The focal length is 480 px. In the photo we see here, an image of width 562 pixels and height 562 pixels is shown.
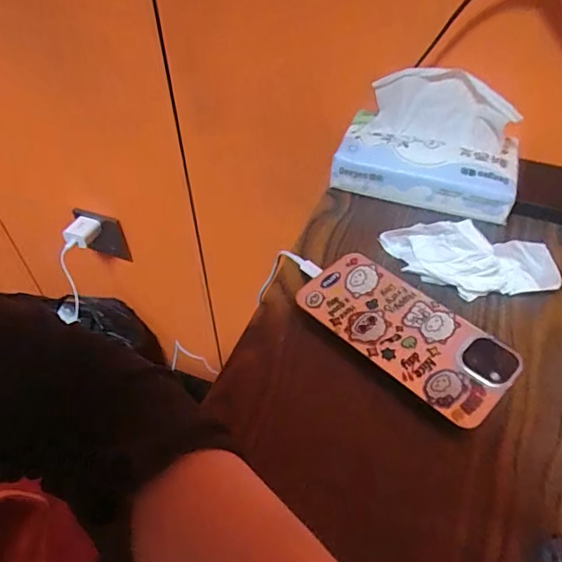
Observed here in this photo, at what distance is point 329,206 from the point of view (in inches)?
17.00

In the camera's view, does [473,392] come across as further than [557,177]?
No

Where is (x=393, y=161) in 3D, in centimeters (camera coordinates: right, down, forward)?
(9.2, -9.8, 39.3)

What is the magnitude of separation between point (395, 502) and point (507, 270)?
181 millimetres

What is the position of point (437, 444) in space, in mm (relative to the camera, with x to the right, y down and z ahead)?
(89, 93, 272)

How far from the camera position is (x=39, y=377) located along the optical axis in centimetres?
26.3

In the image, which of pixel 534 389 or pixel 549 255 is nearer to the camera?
pixel 534 389

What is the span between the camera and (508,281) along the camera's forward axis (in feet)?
1.111

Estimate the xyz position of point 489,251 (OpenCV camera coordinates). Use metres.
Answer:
(0.144, -0.020, 0.331)

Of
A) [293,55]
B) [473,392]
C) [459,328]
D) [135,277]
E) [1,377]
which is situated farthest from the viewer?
[135,277]

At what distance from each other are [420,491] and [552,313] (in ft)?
0.545

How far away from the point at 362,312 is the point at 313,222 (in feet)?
0.367

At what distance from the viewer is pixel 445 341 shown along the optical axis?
0.314 metres

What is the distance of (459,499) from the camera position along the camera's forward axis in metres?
0.256

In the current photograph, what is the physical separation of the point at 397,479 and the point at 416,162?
0.247 m

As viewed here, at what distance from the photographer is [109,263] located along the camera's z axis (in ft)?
2.921

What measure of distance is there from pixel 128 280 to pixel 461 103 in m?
0.703

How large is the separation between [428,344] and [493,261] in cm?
7.7

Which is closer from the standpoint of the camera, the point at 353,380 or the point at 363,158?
the point at 353,380

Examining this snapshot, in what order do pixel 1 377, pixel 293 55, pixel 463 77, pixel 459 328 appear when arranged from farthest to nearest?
pixel 463 77
pixel 459 328
pixel 1 377
pixel 293 55

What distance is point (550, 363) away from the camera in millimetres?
312

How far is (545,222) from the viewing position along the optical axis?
39.6cm

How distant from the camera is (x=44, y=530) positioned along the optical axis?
364 mm
